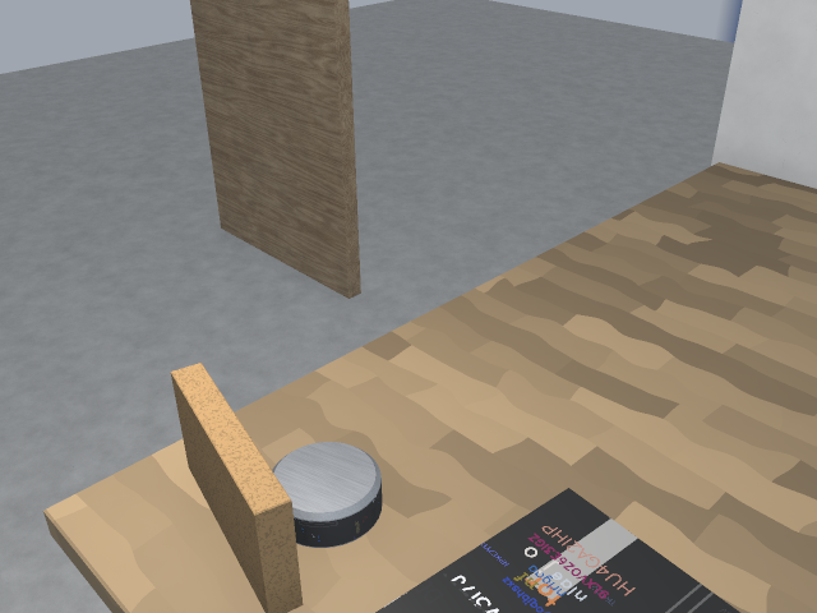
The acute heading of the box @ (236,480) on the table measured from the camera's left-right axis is 59 deg.
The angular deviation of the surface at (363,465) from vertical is 90 deg.
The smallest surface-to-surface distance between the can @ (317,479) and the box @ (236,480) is 1.0 centimetres.
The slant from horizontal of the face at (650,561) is 0 deg.
